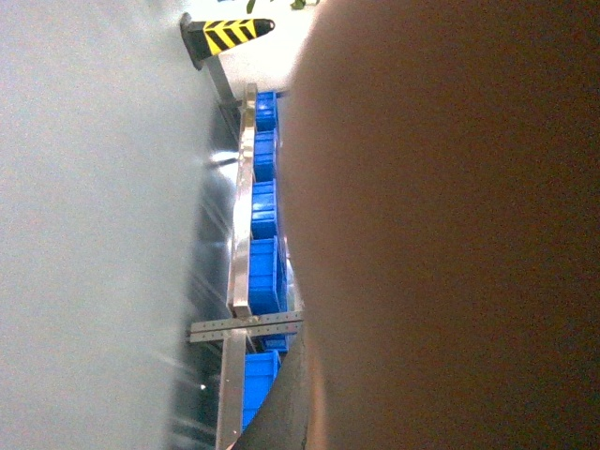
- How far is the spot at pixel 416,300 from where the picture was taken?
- It's 1.9 in away.
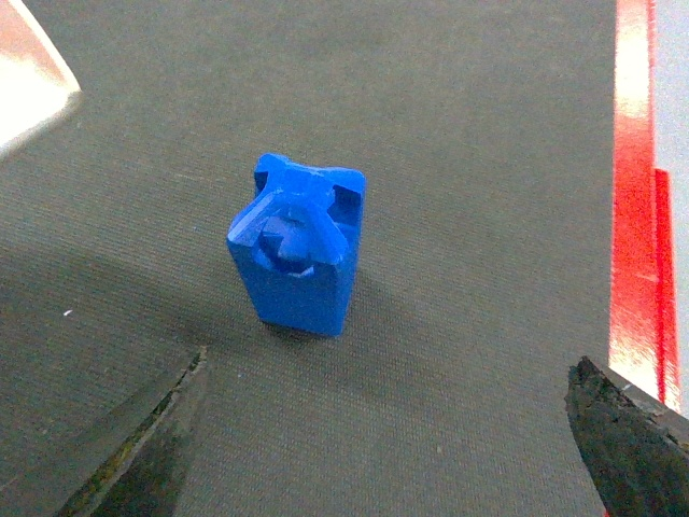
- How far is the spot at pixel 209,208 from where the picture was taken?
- It's 10.3 in away.
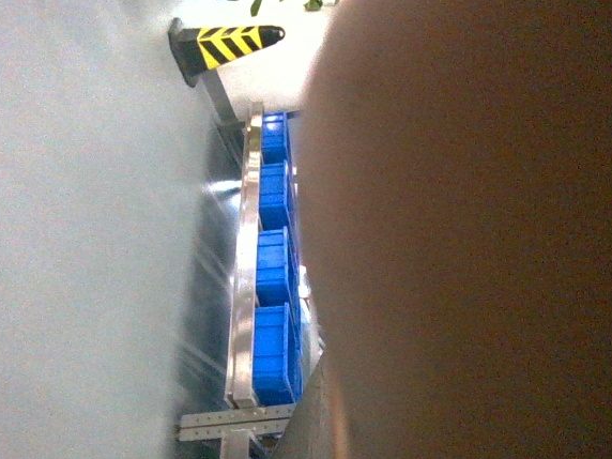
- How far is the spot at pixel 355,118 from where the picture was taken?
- It's 2.4 in away.
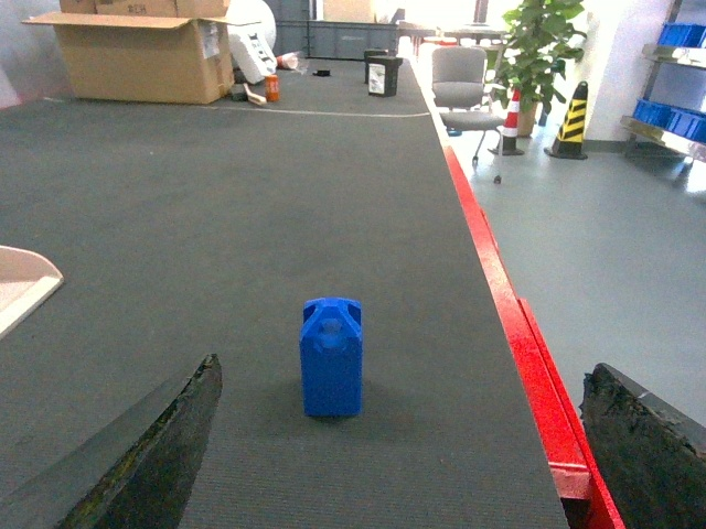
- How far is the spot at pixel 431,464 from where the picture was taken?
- It's 12.4 in away.
